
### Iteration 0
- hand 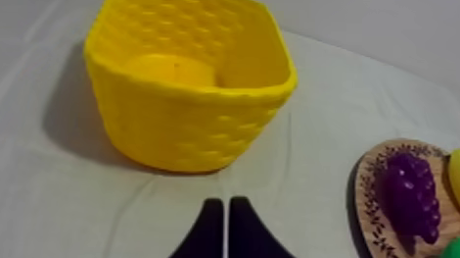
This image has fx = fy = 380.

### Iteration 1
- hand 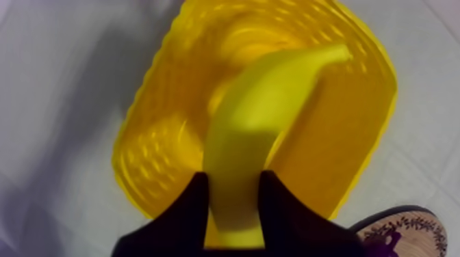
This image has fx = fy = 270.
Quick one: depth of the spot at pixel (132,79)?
11.8in.
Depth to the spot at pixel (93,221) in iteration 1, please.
It's 12.7in away.
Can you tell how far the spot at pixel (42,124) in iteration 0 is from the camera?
Close to 14.7in.
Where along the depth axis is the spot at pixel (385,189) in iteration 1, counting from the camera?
13.0in, roughly.
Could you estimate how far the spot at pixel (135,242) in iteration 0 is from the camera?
It's 12.0in away.
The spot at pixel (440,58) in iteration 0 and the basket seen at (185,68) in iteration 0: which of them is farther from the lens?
It's the spot at pixel (440,58) in iteration 0.
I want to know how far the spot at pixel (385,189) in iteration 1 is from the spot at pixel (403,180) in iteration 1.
Somewhere around 1.4in.
